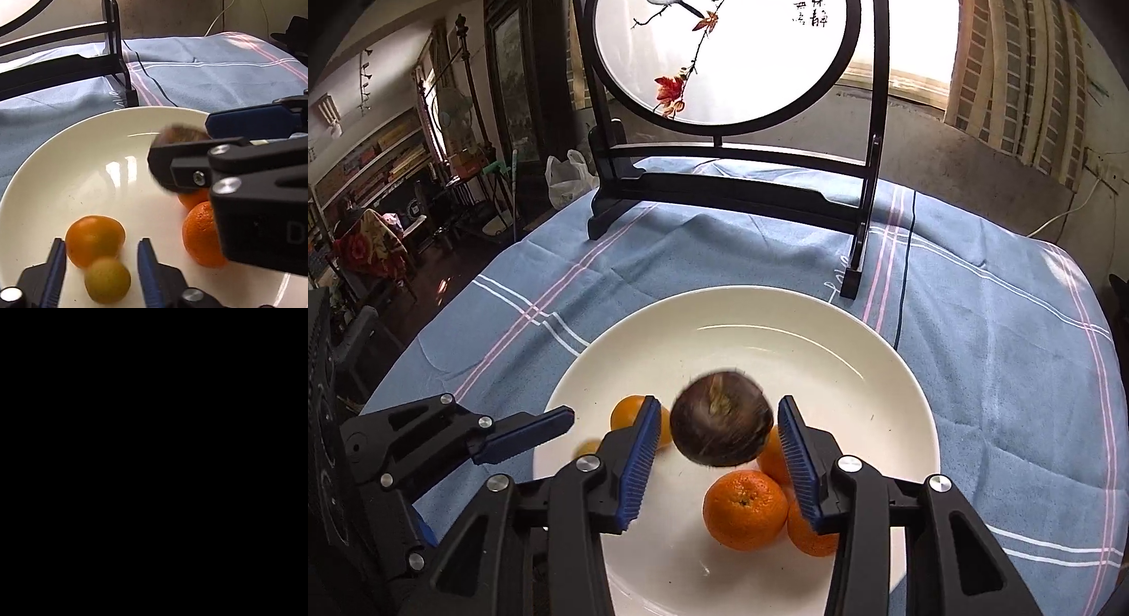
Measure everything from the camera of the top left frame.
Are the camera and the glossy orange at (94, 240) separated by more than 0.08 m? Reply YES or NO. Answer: YES.
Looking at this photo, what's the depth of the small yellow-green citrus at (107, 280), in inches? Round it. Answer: I'd say 5 in.
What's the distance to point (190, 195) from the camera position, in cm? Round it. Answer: About 19 cm.
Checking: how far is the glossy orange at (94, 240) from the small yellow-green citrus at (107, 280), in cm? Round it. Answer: It's about 3 cm.
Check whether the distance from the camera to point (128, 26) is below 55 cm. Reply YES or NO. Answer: NO.
